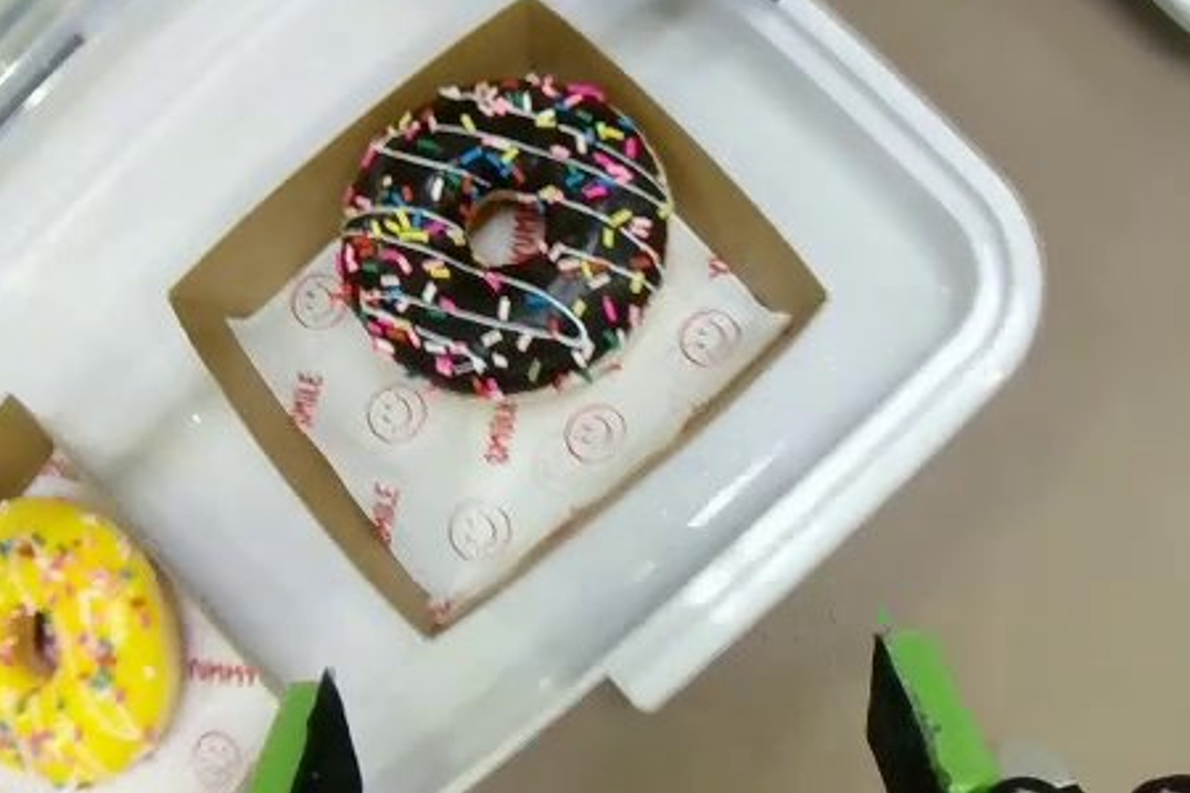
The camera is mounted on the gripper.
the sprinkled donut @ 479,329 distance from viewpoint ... 0.247 metres
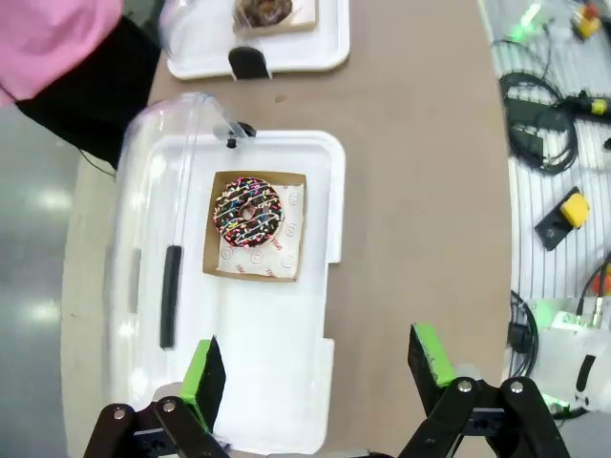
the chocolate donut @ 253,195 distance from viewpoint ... 0.442 metres
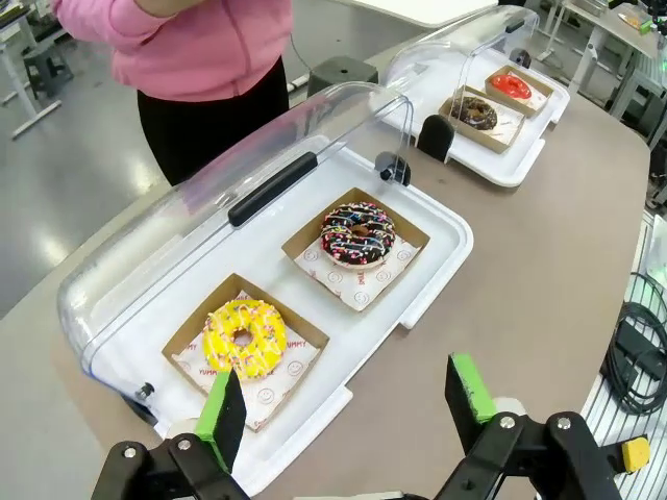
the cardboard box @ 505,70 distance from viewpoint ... 0.741 metres
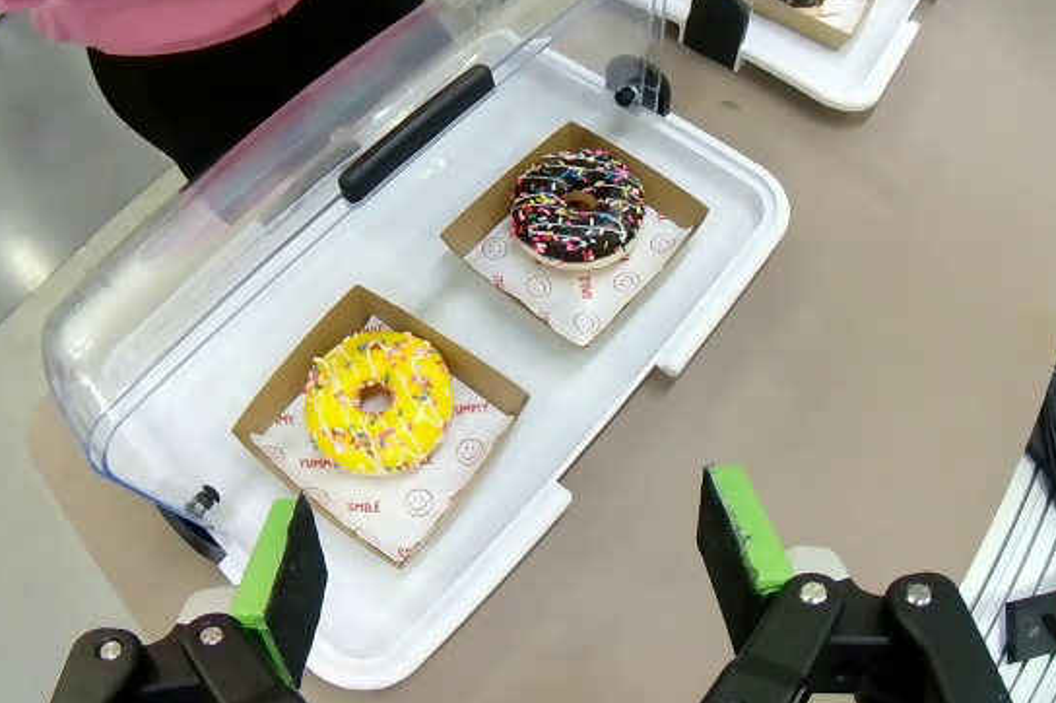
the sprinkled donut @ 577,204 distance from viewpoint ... 0.473 metres
